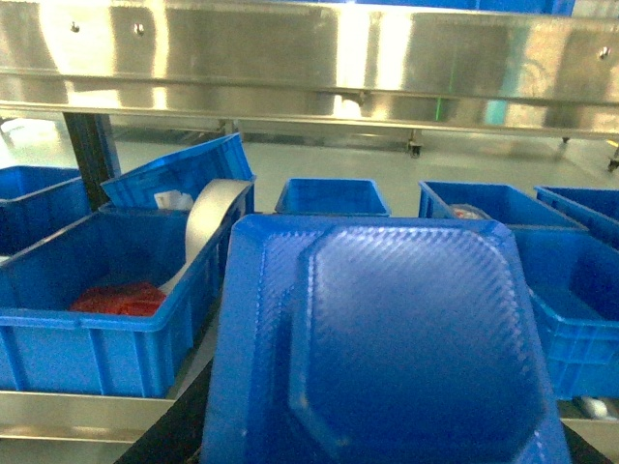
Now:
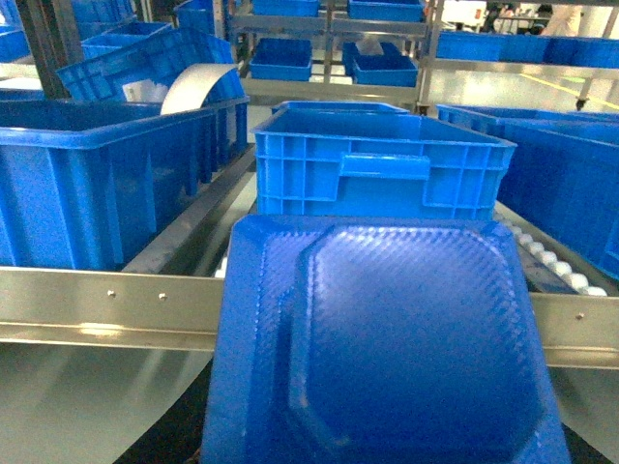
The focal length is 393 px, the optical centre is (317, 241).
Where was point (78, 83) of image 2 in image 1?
[119, 194]
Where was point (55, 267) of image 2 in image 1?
[131, 395]
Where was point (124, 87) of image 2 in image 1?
[155, 195]
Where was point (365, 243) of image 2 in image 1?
moved
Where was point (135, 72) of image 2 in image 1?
[165, 184]
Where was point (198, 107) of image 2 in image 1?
[218, 227]
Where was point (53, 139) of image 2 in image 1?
[136, 325]
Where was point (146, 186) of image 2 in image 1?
[187, 319]
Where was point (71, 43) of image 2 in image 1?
[107, 145]
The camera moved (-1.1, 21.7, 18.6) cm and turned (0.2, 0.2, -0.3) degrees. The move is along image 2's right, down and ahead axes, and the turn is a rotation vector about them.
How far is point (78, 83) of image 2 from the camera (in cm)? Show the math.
Match in image 1: (119, 194)
Lens distortion: small
With the camera's turn undone = (119, 194) rotated by (-0.2, -0.2, 0.3) degrees = (118, 194)
Parallax in y = 194 - 83 = 111 px
Pixels from centre = 194 - 241 = -47 px
Depth = (focal length × move down - pixels from centre × move ahead) / parallax = (393 × 21.7 - (-47) × 18.6) / 111 = (8528.1 - (-874.2)) / 111 = 9402.3 / 111 = 84.7 cm
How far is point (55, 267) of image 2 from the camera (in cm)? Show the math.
Match in image 1: (131, 395)
Lens distortion: small
With the camera's turn undone = (131, 395) rotated by (-0.2, -0.2, 0.3) degrees = (128, 396)
Parallax in y = 396 - 267 = 129 px
Pixels from centre = 396 - 241 = 155 px
Depth = (focal length × move down - pixels from centre × move ahead) / parallax = (393 × 21.7 - 155 × 18.6) / 129 = (8528.1 - 2883) / 129 = 5645.1 / 129 = 43.8 cm
